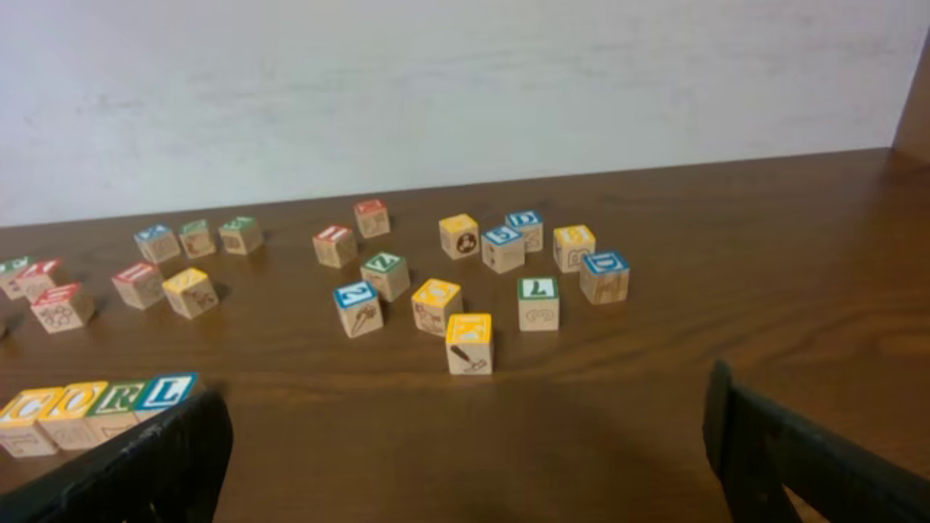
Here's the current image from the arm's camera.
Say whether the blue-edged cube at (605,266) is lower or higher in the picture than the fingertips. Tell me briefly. In the picture, the blue-edged cube at (605,266) appears higher than the fingertips.
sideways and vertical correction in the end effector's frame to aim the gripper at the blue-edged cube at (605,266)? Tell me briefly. The gripper should go 11.4cm right and 9.1cm down.
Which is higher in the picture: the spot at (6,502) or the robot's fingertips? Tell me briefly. The robot's fingertips are higher in the picture.
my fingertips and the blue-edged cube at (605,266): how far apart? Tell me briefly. 30.7cm away.
